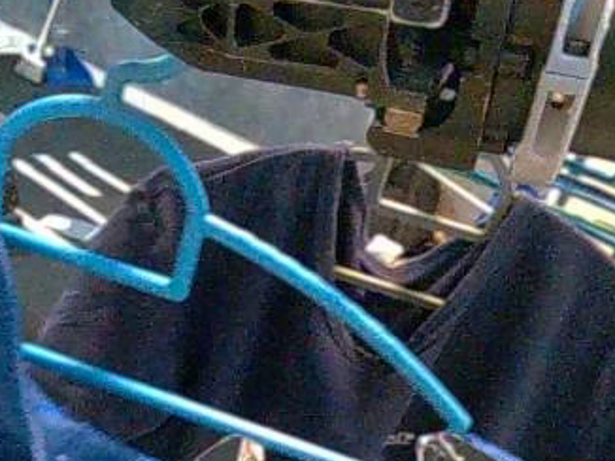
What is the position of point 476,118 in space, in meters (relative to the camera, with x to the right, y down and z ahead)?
(0.040, -0.026, 0.186)

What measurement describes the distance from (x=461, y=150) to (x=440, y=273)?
1.154 feet

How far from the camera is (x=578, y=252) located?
20.67 inches

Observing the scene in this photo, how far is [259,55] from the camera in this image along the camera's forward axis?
0.636ft

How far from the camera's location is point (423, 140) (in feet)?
0.64

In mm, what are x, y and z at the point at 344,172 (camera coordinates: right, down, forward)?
(23, -36, 500)

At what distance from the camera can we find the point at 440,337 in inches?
20.86

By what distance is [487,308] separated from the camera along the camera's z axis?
53.3 centimetres

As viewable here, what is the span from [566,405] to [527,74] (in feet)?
1.45

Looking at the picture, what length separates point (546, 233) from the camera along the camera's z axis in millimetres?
520

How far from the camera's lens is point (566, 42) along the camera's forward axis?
0.560 ft

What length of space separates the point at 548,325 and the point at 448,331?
7.3cm

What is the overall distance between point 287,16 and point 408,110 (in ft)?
0.12

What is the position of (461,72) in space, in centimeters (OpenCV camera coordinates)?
(3.6, -3.7, 18.4)

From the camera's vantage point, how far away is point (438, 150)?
0.638ft

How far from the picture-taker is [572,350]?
547mm
